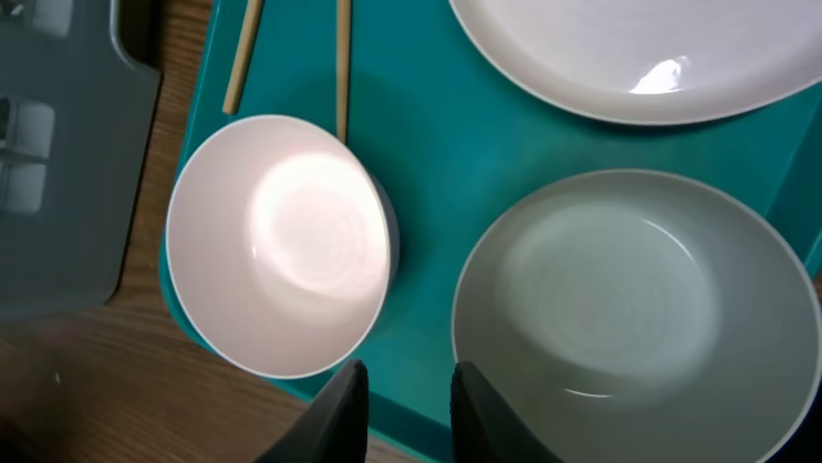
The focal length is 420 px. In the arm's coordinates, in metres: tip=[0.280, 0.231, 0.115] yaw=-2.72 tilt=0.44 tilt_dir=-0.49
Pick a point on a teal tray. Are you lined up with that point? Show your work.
Teal tray: at (460, 142)
Spot straight below the gripper: (464, 295)
Offset right in the image ≈ -0.009 m
Offset up in the image ≈ 0.069 m
Image right, in the arm's axes = (cos(yaw), sin(yaw)) = (cos(-2.72), sin(-2.72)) = (-0.912, -0.409)
Image up, in the arm's axes = (-sin(yaw), cos(yaw)) = (0.409, -0.912)
Move = offset right × image right + offset up × image up = -0.009 × (-0.912, -0.409) + 0.069 × (0.409, -0.912) = (0.036, -0.059) m
New position = tip + move = (0.280, 0.231) + (0.036, -0.059) = (0.316, 0.172) m
Distance to move = √(0.036² + (-0.059)²) = 0.069 m
Lined up (within 0.02 m)? 0.069 ≥ 0.02, so no
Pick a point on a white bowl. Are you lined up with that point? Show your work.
White bowl: at (280, 226)
Spot straight below the gripper: (464, 295)
Offset right in the image ≈ -0.105 m
Offset up in the image ≈ 0.024 m
Image right, in the arm's axes = (cos(yaw), sin(yaw)) = (cos(-2.72), sin(-2.72)) = (-0.912, -0.409)
Image up, in the arm's axes = (-sin(yaw), cos(yaw)) = (0.409, -0.912)
Move = offset right × image right + offset up × image up = -0.105 × (-0.912, -0.409) + 0.024 × (0.409, -0.912) = (0.106, 0.021) m
New position = tip + move = (0.280, 0.231) + (0.106, 0.021) = (0.386, 0.252) m
Distance to move = √(0.106² + 0.021²) = 0.108 m
Lined up (within 0.02 m)? 0.108 ≥ 0.02, so no
